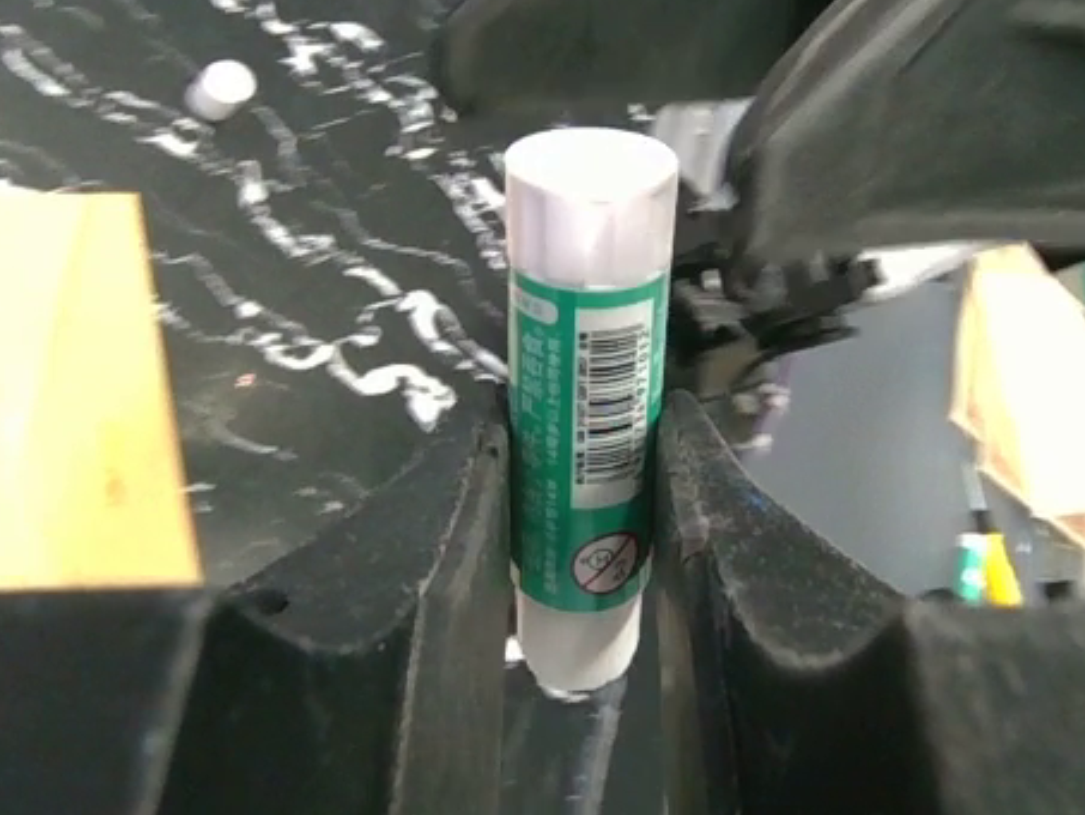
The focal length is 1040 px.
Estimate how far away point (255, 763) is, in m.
0.03
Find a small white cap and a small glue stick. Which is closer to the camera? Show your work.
Small white cap: at (226, 82), depth ≈ 46.0 cm
Small glue stick: at (592, 178), depth ≈ 11.2 cm
Depths: 11.2 < 46.0
Closer to the camera: small glue stick
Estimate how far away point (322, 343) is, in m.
0.47
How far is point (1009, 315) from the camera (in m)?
0.95
